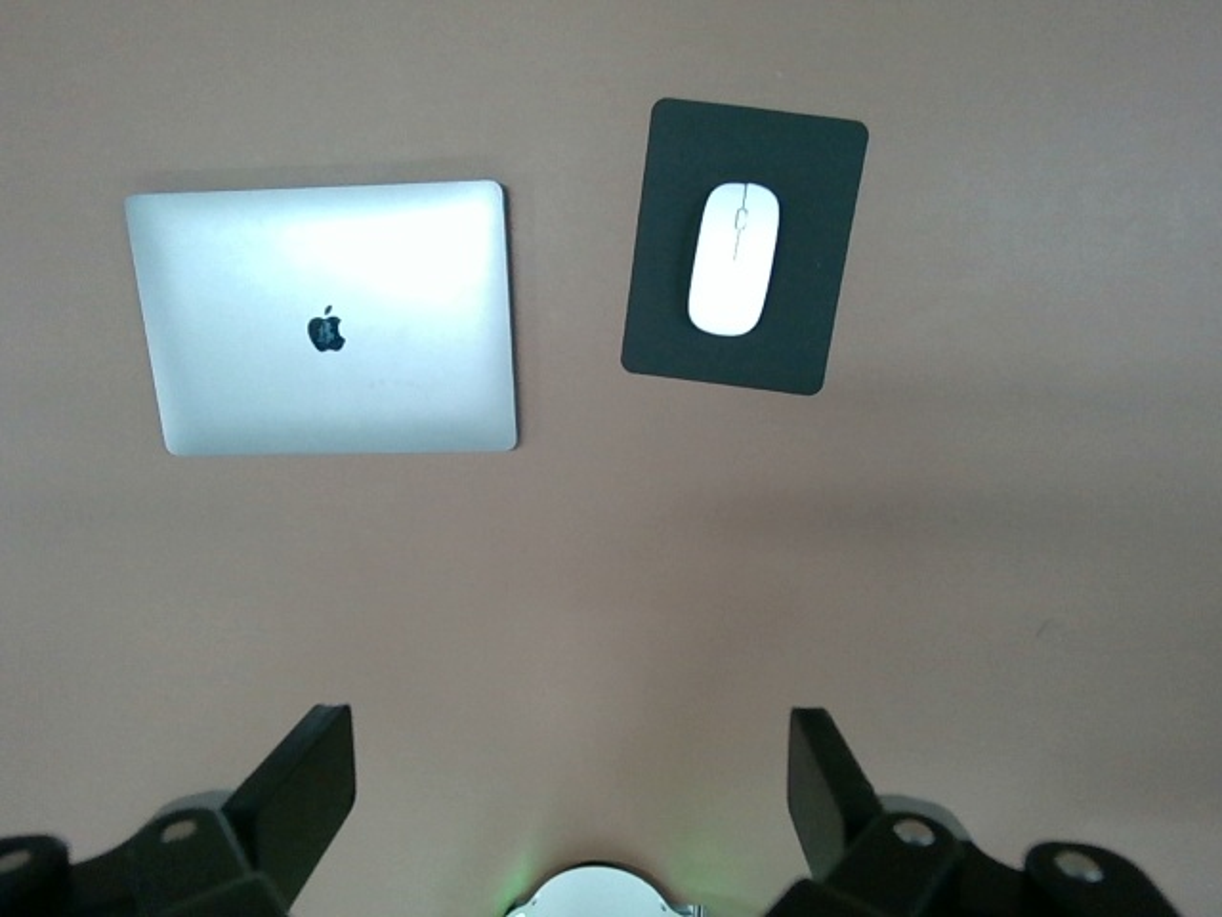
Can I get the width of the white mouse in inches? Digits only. 2.3
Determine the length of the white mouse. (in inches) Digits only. 4.4
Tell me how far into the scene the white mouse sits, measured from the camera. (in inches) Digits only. 22.0
